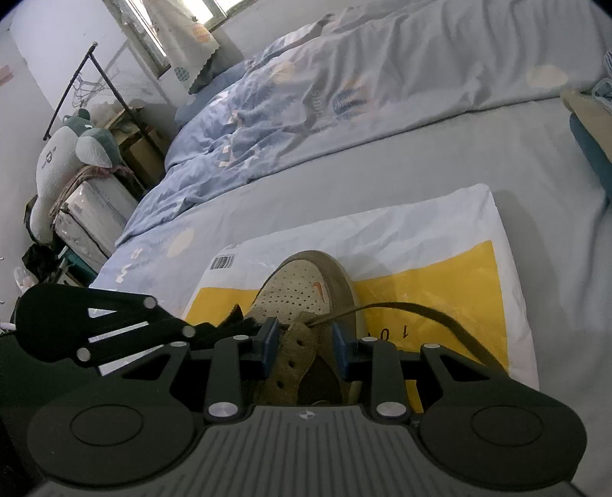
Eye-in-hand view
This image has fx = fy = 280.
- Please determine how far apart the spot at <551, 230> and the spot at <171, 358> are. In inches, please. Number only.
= 11.5
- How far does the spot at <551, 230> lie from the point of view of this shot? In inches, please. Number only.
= 7.4
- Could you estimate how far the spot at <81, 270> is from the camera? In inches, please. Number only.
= 53.7
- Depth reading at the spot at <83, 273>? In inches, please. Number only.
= 54.1
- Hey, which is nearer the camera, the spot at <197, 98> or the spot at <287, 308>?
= spot at <287, 308>
